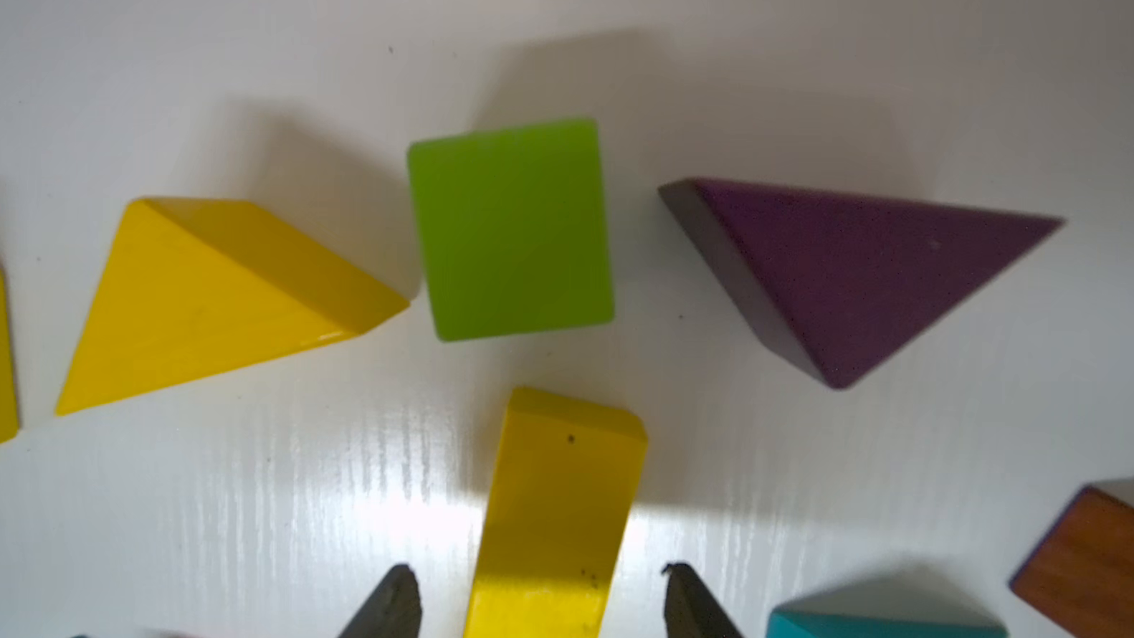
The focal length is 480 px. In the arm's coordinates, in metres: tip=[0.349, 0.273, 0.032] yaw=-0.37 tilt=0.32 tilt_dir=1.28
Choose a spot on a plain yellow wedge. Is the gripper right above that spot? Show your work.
Plain yellow wedge: pixel (208, 303)
Spot straight below the gripper: (537, 569)
Offset right in the picture: about -0.058 m
Offset up in the picture: about 0.054 m
Picture right, in the arm's axes = (cos(yaw), sin(yaw)) = (cos(-0.37), sin(-0.37)) = (0.932, -0.362)
Picture up, in the arm's axes = (-sin(yaw), cos(yaw)) = (0.362, 0.932)
Move = offset right * picture right + offset up * picture up = -0.058 * (0.932, -0.362) + 0.054 * (0.362, 0.932) = (-0.035, 0.071) m
New position = tip + move = (0.349, 0.273) + (-0.035, 0.071) = (0.314, 0.344) m
Length of the move = sqrt((-0.035)^2 + 0.071^2) = 0.079 m
Lined up (within 0.02 m)? 0.079 >= 0.02, so no
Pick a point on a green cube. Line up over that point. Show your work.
Green cube: pixel (510, 228)
Spot straight below the gripper: (537, 569)
Offset right in the picture: about -0.005 m
Offset up in the picture: about 0.067 m
Picture right, in the arm's axes = (cos(yaw), sin(yaw)) = (cos(-0.37), sin(-0.37)) = (0.932, -0.362)
Picture up, in the arm's axes = (-sin(yaw), cos(yaw)) = (0.362, 0.932)
Move = offset right * picture right + offset up * picture up = -0.005 * (0.932, -0.362) + 0.067 * (0.362, 0.932) = (0.020, 0.064) m
New position = tip + move = (0.349, 0.273) + (0.020, 0.064) = (0.369, 0.337) m
Length of the move = sqrt(0.020^2 + 0.064^2) = 0.067 m
Already lined up (within 0.02 m)? 0.067 >= 0.02, so no
